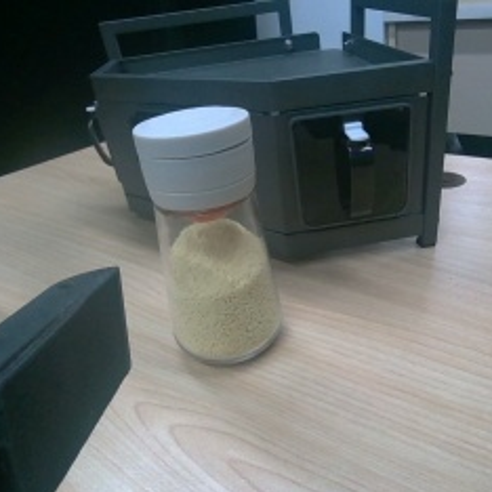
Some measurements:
### Let's figure out how wide the white lid near [194, 144] is. Give it in cm. Answer in JSON.
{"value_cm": 5.9}

